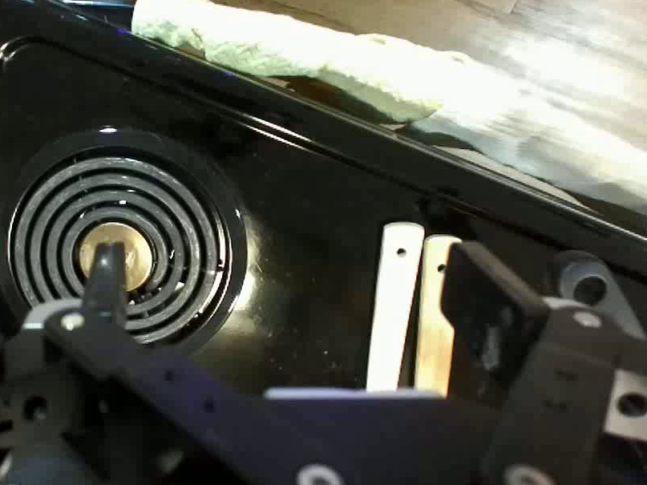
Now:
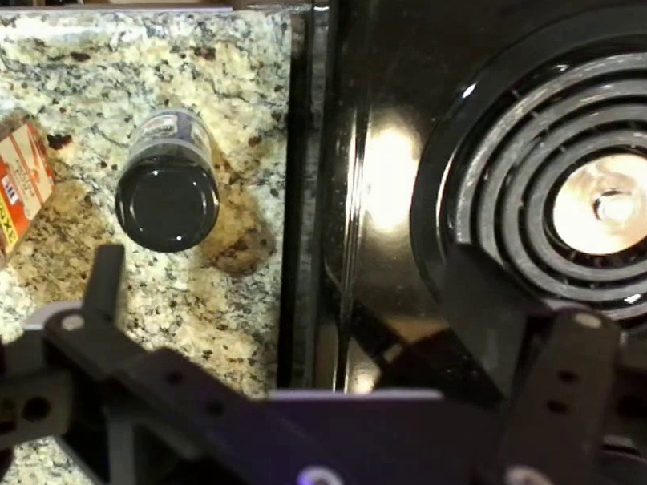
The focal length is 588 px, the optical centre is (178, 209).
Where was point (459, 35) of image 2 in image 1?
[50, 111]
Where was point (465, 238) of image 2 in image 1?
[20, 246]
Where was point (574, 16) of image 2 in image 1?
[121, 127]
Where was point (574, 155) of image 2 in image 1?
[98, 214]
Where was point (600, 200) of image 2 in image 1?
hidden
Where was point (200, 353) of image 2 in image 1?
out of view
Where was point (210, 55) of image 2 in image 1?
out of view
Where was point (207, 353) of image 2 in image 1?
out of view
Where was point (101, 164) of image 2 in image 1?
out of view
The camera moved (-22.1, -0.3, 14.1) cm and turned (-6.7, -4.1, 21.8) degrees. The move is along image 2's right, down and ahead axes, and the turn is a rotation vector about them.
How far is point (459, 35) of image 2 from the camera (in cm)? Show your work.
In image 1: (50, 111)
Lens distortion: small
Without the rotation = (50, 111) rotated by (6.7, 4.1, -21.8) degrees = (50, 90)
Parallax in x = 50 - 459 = -409 px
Pixels from centre = 50 - 178 = -128 px
Depth = (focal length * move right - pixels from centre * move ahead) / parallax = (588 * (-22.1) - (-128) * 14.1) / (-409) = (-12994.8 - (-1804.8)) / (-409) = -11190 / (-409) = 27.4 cm
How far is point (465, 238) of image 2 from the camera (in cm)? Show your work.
In image 1: (20, 246)
Lens distortion: small
Without the rotation = (20, 246) rotated by (6.7, 4.1, -21.8) degrees = (76, 226)
Parallax in x = 76 - 465 = -389 px
Pixels from centre = 76 - 178 = -102 px
Depth = (focal length * move right - pixels from centre * move ahead) / parallax = (588 * (-22.1) - (-102) * 14.1) / (-389) = (-12994.8 - (-1438.2)) / (-389) = -11556.6 / (-389) = 29.7 cm
